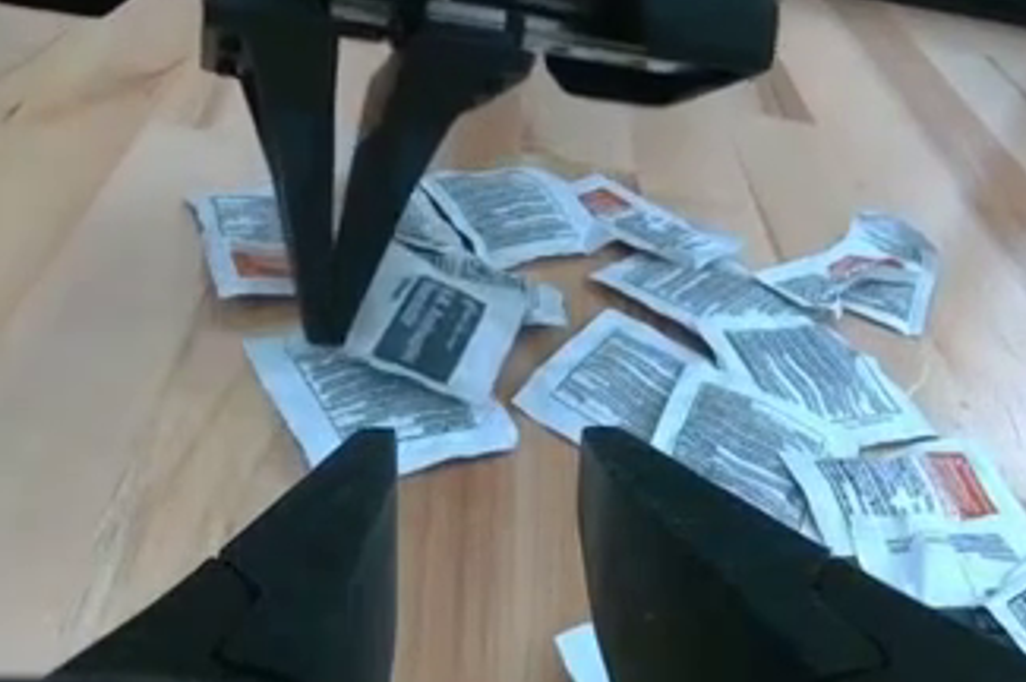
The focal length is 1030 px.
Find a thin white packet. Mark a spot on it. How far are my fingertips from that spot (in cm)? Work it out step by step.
Where the fingertips would meet: at (496, 481), depth ≈ 11.0 cm
Thin white packet: at (642, 225), depth ≈ 34.2 cm
Forward = object depth − fingertip depth = 34.2 − 11.0 = 23.2 cm
Right of the fingertips ≈ 7.0 cm
Down from the fingertips ≈ -4.5 cm
Total distance = √(forward² + right² + down²) = √(23.2² + 7.0² + (-4.5)²) = 24.6 cm
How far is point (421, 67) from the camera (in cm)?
23.8
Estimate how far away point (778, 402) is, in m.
0.272
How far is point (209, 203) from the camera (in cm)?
31.3
